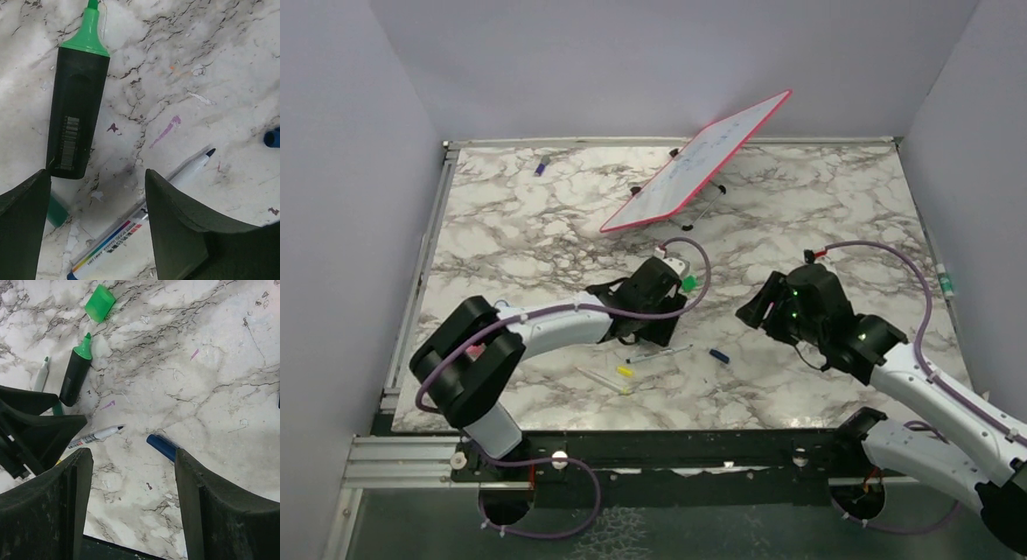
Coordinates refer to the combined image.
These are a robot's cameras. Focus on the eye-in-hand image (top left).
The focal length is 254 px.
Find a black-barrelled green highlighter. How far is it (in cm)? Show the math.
Position in the image: (75, 111)
Opposite edges: (54, 85), (103, 92)
Size in pixels = sqrt((103 - 54)**2 + (92 - 85)**2) = 49 px
Physical size ~ 2.6 cm
Distance = focal length * physical size / size in pixels = 254 * 2.6 / 49 = 13.5 cm
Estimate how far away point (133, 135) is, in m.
0.160
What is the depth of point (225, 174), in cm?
17.4
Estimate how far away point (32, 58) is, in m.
0.142
